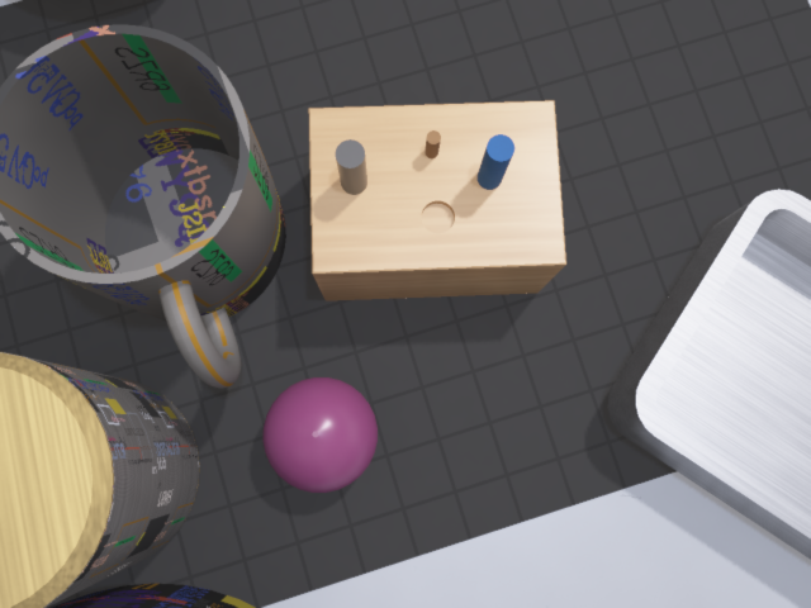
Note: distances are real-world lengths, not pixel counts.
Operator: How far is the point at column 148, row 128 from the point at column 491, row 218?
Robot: 13.7cm.
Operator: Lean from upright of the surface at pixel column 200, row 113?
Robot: 1 degree.
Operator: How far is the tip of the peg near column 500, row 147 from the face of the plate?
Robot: 3.0cm.
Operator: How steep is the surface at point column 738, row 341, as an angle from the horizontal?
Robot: 0 degrees.
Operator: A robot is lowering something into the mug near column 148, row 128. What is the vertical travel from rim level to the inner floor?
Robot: 9.5cm.
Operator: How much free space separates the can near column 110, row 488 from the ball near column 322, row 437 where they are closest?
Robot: 2.9cm.
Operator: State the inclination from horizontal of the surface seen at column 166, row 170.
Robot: 0 degrees.
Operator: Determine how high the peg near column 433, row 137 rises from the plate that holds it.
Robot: 1.4cm.
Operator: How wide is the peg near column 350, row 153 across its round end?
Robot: 0.9cm.
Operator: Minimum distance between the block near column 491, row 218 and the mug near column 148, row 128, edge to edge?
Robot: 1.4cm.
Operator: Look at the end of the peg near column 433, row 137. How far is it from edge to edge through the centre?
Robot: 0.5cm.
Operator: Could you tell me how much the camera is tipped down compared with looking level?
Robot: 81 degrees.
